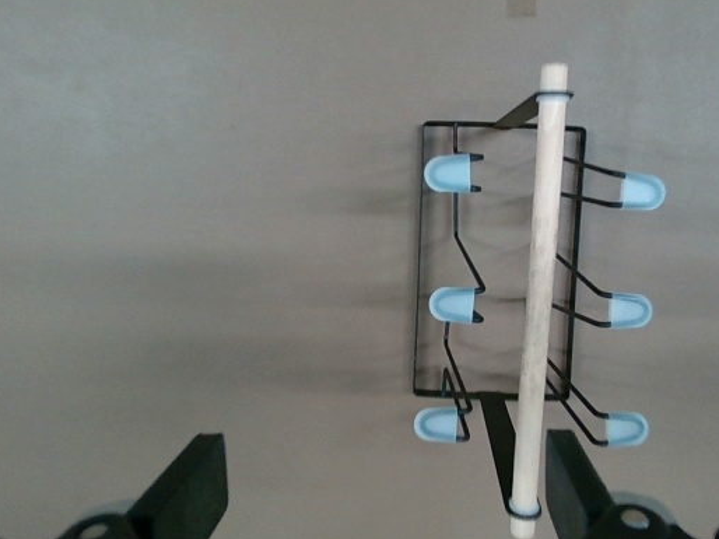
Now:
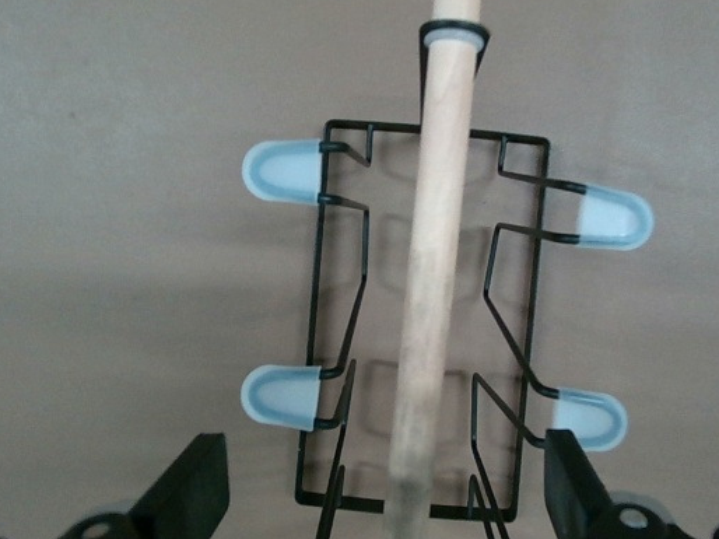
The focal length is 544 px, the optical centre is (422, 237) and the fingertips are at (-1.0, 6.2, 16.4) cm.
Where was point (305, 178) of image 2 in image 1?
[461, 178]
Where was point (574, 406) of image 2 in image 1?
[621, 302]
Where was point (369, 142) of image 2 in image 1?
[455, 135]
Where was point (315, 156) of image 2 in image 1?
[467, 165]
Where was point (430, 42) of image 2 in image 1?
[540, 101]
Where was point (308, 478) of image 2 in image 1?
[419, 378]
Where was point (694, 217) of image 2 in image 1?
[692, 178]
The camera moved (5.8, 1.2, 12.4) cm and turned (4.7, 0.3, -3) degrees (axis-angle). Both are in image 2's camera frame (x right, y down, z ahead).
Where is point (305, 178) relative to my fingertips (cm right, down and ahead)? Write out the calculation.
In image 1: (461, 178)
Lens distortion: small
Corrected for the turn = (461, 178) rotated by (-4.7, -0.3, 3) degrees = (460, 225)
Shift in x = 460 − 305 = 155 px
Pixels from centre = 460 − 422 = 38 px
Depth = (focal length × move right − pixels from centre × move ahead) / shift = (544 × 5.8 − 38 × 12.4) / 155 = (3155.2 − 471.2) / 155 = 2684 / 155 = 17.3 cm
Right of the camera = (x − centre x) × depth / focal length = (305 − 422) × 17.3 / 544 = -3.7 cm
Down from the camera = (y − centre y) × depth / focal length = (178 − 237) × 17.3 / 544 = -1.9 cm
From the fingertips = (right, down, depth) − fingertips = (-3.7, -1.9, 17.3) − (-1.0, 6.2, 16.4) = (-2.7, -8.1, 0.9) cm
If I closed now, would that point be between the fingertips? no
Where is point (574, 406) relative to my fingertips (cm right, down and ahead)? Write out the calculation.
In image 1: (621, 302)
Lens distortion: small
Corrected for the turn = (621, 302) rotated by (-4.7, -0.3, 3) degrees = (616, 358)
Shift in y = 358 − 406 = -48 px
Pixels from centre = 358 − 237 = 121 px
Depth = (focal length × move down − pixels from centre × move ahead) / shift = (544 × 1.2 − 121 × 12.4) / (-48) = (652.8 − 1500.4) / (-48) = -847.6 / (-48) = 17.7 cm
Right of the camera = (x − centre x) × depth / focal length = (574 − 422) × 17.7 / 544 = 4.9 cm
Down from the camera = (y − centre y) × depth / focal length = (406 − 237) × 17.7 / 544 = 5.5 cm
From the fingertips = (right, down, depth) − fingertips = (4.9, 5.5, 17.7) − (-1.0, 6.2, 16.4) = (5.9, -0.7, 1.3) cm
If I closed now, would that point be between the fingertips? no
